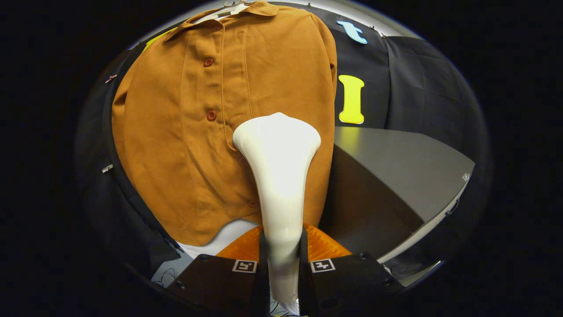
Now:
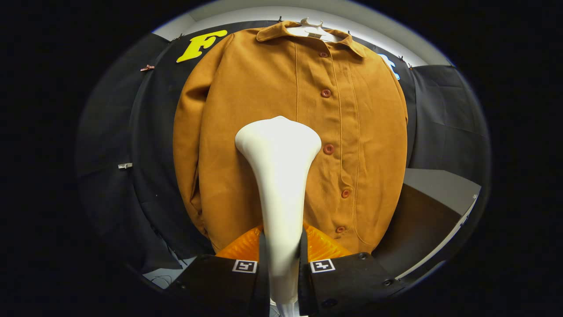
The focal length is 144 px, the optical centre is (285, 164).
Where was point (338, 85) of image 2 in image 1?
[224, 50]
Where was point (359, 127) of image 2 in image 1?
[247, 85]
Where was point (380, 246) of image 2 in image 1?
[324, 223]
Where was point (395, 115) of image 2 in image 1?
[311, 63]
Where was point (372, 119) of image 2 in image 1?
[269, 73]
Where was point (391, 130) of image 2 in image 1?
[301, 80]
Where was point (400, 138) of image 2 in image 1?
[320, 89]
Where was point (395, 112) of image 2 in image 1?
[311, 59]
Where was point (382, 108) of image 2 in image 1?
[286, 58]
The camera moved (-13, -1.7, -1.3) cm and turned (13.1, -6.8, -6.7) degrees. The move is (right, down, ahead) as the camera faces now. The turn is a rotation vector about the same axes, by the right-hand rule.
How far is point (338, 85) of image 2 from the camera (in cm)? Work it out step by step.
Same point in image 1: (224, 50)
Lens distortion: too large to triangulate
Estimated depth ≈ 18.1 cm
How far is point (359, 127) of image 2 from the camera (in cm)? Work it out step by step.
Same point in image 1: (247, 85)
Lens distortion: too large to triangulate
Estimated depth ≈ 19.3 cm
